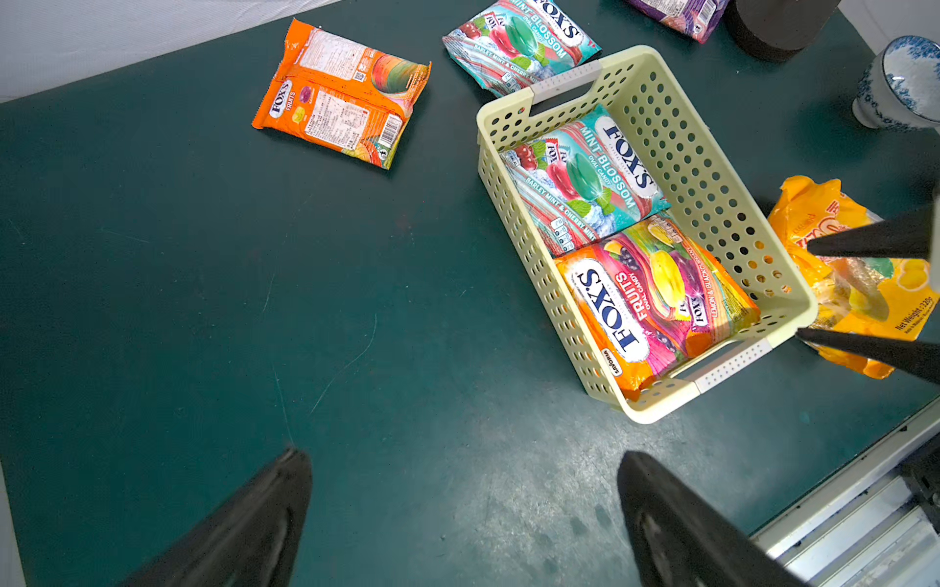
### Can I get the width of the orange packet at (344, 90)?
About 16.1 cm

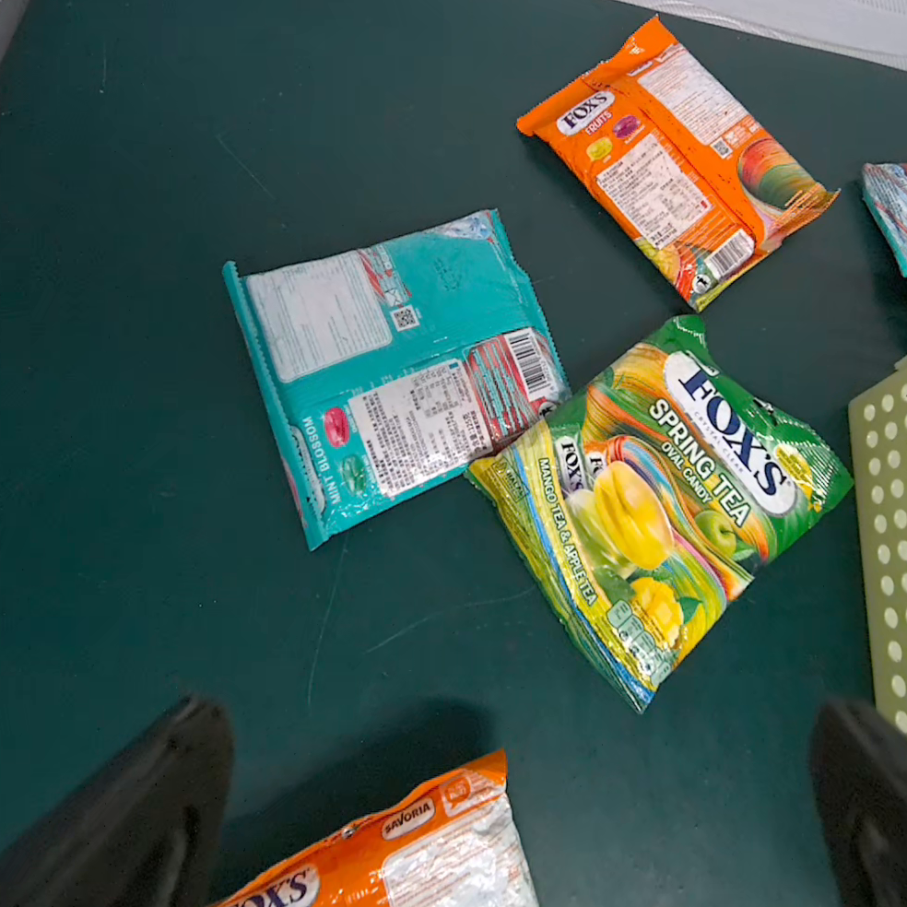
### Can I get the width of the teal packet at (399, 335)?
About 14.8 cm

